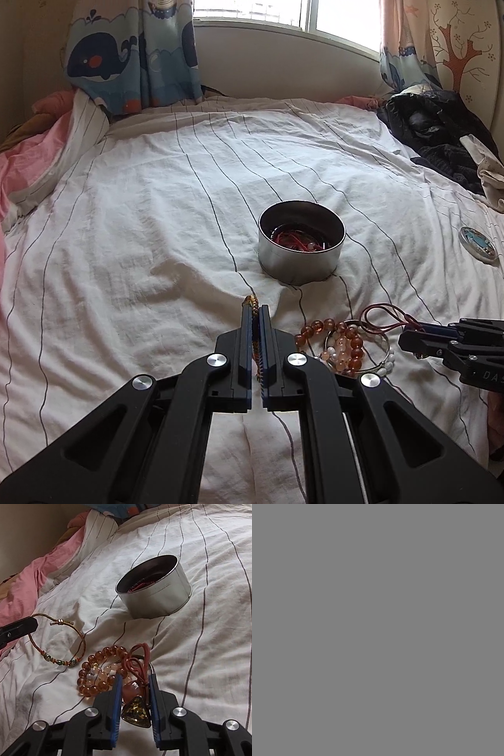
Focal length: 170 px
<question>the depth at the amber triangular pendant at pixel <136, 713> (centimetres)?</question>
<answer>Approx. 10.1 cm.</answer>
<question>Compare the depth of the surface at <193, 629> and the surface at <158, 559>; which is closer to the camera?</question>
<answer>The surface at <193, 629>.</answer>
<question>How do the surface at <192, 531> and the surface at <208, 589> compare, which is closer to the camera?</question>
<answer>The surface at <208, 589>.</answer>
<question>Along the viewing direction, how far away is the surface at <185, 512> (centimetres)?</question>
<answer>Approx. 55.9 cm.</answer>
